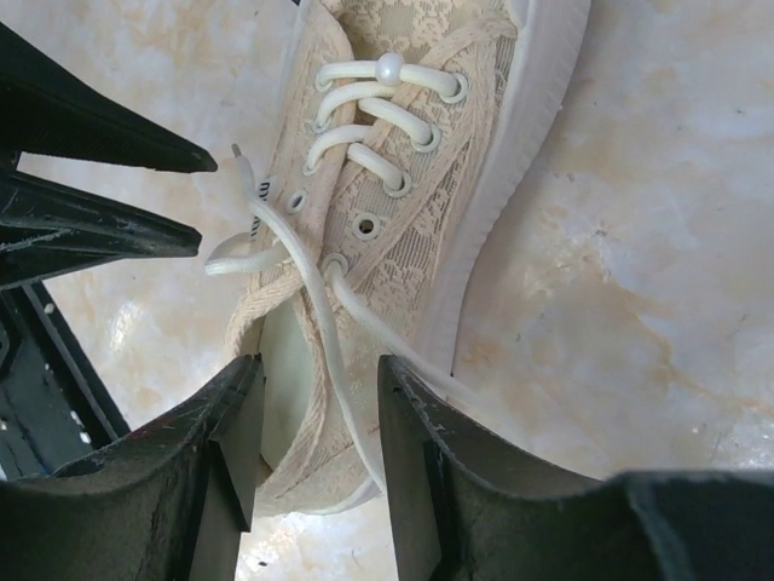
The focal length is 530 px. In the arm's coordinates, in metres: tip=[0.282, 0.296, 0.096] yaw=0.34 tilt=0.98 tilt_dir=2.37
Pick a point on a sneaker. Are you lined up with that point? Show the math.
Sneaker: pixel (425, 90)
Where the gripper would land if lowered straight down: (340, 360)
Gap right in the image ≈ 0.020 m
Gap up in the image ≈ 0.082 m
Image right, in the arm's axes = (cos(yaw), sin(yaw)) = (cos(0.34), sin(0.34)) = (0.943, 0.333)
Image up, in the arm's axes = (-sin(yaw), cos(yaw)) = (-0.333, 0.943)
Move = gap right × image right + gap up × image up = 0.020 × (0.943, 0.333) + 0.082 × (-0.333, 0.943) = (-0.008, 0.084) m
New position = tip + move = (0.282, 0.296) + (-0.008, 0.084) = (0.274, 0.380) m
Length of the move = √((-0.008)² + 0.084²) = 0.084 m
Lined up (within 0.02 m)? 0.084 ≥ 0.02, so no
